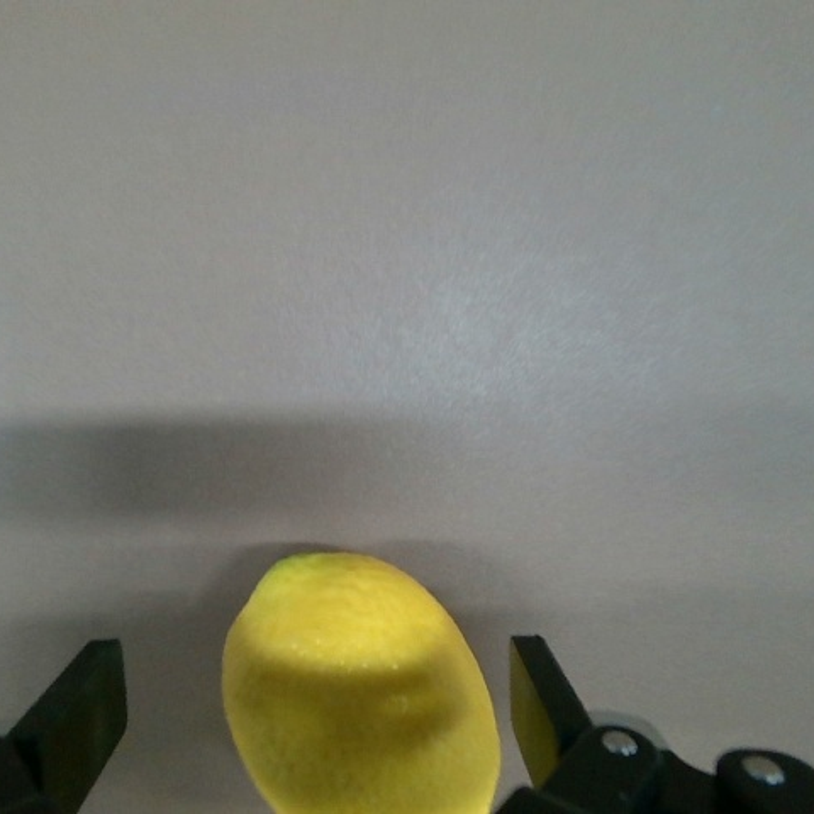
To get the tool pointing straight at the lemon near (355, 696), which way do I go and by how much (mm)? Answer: For the TCP to aim directly at the lemon near (355, 696), the required in-plane correction is 9 mm right and 8 mm down.
